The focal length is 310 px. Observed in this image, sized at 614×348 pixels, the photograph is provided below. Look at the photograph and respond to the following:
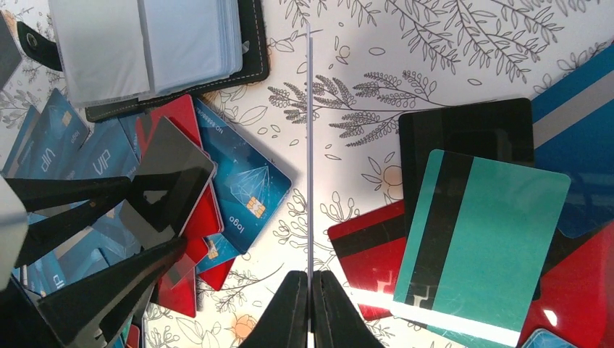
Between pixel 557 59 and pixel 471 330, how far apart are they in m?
0.122

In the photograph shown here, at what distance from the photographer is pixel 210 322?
0.208m

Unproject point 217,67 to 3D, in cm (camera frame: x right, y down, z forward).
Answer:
(-5.1, -6.2, 17.4)

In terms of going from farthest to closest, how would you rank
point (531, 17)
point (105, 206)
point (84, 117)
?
point (84, 117), point (105, 206), point (531, 17)

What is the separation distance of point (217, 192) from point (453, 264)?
0.134 meters

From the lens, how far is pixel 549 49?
125 mm

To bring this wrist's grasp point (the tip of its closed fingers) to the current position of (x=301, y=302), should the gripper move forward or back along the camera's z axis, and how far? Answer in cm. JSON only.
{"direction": "back", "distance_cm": 2.1}

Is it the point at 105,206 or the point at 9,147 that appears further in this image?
the point at 9,147

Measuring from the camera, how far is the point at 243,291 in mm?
195

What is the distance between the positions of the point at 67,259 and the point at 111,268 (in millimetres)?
145

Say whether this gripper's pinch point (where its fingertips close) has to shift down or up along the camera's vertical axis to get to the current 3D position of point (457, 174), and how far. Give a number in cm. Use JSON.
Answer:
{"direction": "up", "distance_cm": 3.5}

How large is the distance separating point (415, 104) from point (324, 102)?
0.046 metres

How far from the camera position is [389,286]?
0.518 feet

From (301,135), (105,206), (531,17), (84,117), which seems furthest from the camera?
(84,117)

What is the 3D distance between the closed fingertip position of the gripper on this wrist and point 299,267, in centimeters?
8.6

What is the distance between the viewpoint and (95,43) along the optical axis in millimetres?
203

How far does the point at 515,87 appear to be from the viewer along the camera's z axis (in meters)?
0.131

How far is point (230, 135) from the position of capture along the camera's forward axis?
18.2 centimetres

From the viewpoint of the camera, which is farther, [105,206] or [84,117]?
[84,117]

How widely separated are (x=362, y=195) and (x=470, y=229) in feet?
0.170

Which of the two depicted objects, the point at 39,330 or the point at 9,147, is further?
the point at 9,147

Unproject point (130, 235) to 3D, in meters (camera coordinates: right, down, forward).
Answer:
(-0.129, 0.042, 0.224)

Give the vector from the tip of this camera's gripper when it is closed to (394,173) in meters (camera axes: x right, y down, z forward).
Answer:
(0.041, -0.035, 0.058)

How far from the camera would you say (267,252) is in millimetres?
186

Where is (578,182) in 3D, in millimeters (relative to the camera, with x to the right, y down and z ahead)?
(107, 2, 122)

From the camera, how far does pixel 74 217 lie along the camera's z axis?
0.643 ft
